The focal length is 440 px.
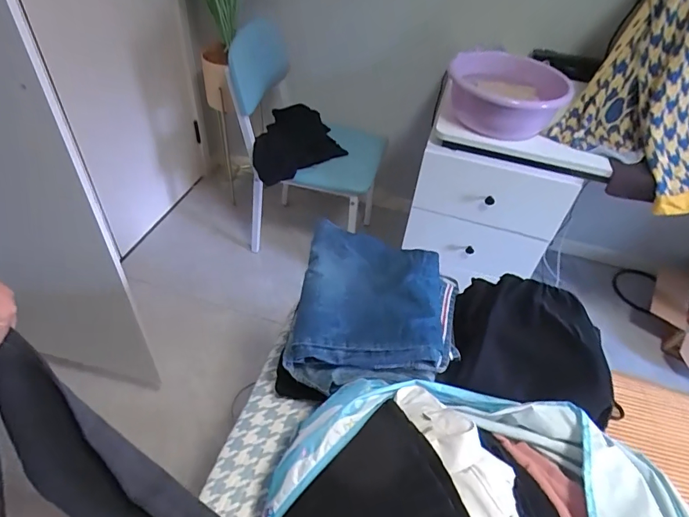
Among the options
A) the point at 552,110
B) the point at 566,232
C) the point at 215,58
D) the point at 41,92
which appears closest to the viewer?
the point at 41,92

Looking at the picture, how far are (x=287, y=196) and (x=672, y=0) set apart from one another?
139.7 cm

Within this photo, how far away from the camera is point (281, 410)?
2.630ft

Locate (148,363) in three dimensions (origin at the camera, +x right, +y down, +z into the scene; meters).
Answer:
(-0.583, 0.313, 1.310)

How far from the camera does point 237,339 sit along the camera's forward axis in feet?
4.969

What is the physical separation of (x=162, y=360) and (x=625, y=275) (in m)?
1.754

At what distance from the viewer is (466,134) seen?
1.081 m

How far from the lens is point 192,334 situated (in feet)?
4.890

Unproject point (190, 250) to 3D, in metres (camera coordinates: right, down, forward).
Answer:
(-0.619, -0.031, 1.769)

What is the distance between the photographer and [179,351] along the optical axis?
1.439 meters

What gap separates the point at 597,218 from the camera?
1.680 metres

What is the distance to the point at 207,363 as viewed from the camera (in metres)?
1.439

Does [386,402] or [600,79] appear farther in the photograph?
[600,79]

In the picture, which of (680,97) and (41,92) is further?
(680,97)

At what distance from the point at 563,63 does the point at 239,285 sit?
141.6 centimetres

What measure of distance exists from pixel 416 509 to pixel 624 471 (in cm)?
27.9

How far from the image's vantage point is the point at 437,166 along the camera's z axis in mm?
1148

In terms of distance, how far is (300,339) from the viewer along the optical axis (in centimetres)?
69.5

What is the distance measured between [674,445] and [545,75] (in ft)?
3.047

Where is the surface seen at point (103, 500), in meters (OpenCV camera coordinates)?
(-0.302, 0.303, 0.553)

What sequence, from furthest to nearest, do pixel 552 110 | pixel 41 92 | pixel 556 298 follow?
pixel 552 110, pixel 556 298, pixel 41 92

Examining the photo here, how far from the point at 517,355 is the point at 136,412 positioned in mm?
1113
